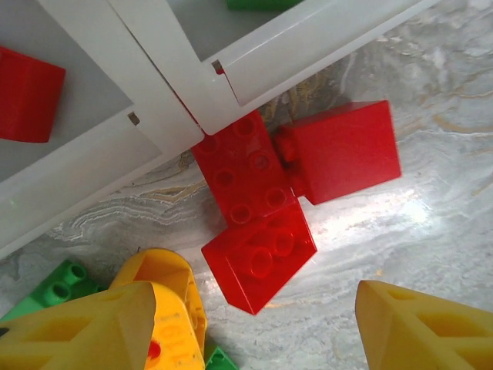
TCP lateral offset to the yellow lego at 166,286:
left 36 mm
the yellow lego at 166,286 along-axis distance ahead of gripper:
24 mm
